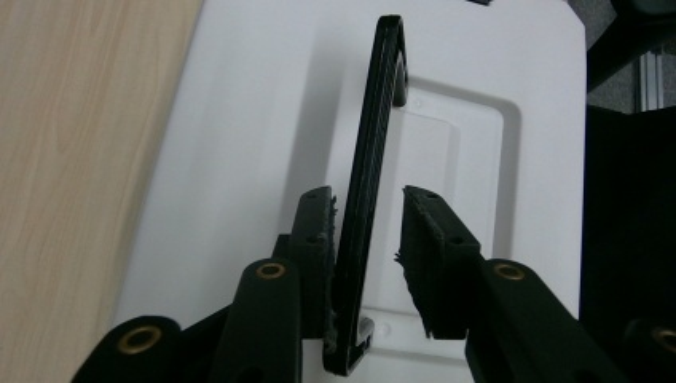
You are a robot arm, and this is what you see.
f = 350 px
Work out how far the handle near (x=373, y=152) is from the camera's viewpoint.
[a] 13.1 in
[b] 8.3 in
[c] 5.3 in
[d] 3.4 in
d
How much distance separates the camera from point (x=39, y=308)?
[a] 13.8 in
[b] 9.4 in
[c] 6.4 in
b
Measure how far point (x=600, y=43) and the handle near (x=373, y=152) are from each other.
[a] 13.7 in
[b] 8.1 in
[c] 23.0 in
c
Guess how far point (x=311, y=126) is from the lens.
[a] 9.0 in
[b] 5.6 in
b
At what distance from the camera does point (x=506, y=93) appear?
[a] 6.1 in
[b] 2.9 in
a
